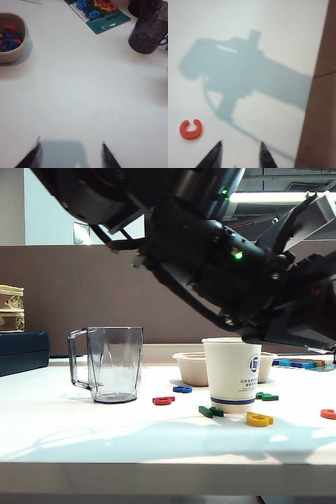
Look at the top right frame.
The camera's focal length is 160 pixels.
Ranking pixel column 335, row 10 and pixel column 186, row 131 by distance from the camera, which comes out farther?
Pixel column 335, row 10
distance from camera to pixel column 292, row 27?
0.346 m
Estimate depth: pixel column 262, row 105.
0.221 m
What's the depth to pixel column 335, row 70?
1.352 m
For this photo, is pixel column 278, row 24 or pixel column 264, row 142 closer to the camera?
Pixel column 264, row 142
